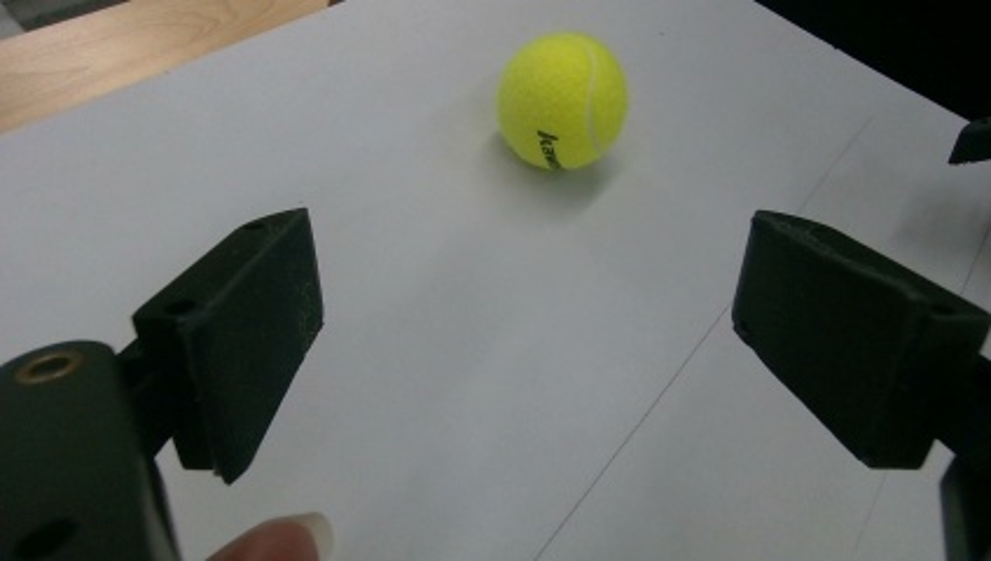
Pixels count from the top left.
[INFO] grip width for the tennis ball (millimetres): 62
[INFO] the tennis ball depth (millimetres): 229
